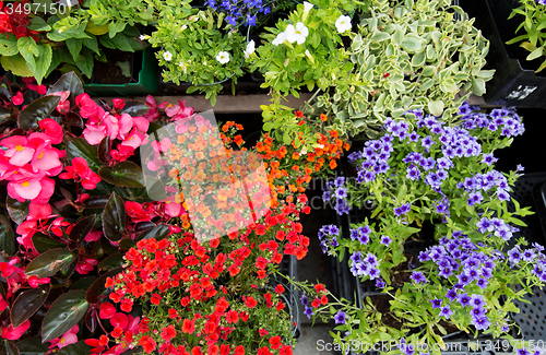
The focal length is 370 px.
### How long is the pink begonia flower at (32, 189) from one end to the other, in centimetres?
5.8 centimetres

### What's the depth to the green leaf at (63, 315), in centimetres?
47.4 centimetres

